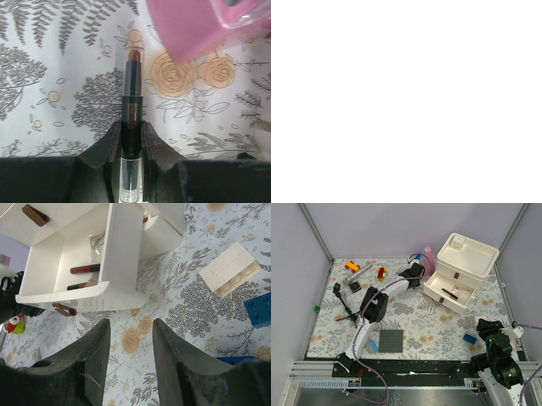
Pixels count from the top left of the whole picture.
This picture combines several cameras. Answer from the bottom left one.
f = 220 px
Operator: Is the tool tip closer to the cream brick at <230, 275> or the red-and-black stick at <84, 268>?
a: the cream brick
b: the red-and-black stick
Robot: a
